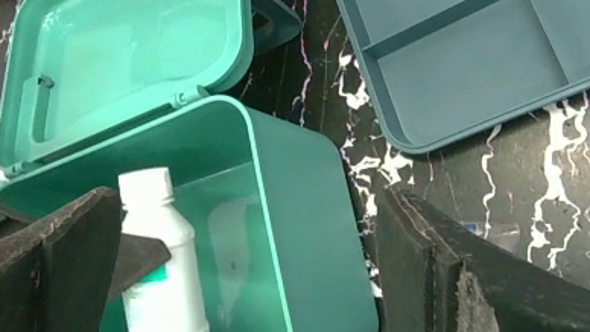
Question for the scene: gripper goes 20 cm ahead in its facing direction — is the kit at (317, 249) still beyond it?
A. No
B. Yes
A.
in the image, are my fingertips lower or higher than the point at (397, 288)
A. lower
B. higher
B.
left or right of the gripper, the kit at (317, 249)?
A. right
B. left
A.
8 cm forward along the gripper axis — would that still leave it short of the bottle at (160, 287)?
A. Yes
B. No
B.
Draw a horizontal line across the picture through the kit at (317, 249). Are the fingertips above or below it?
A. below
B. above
B.
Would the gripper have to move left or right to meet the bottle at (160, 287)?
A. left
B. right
A.
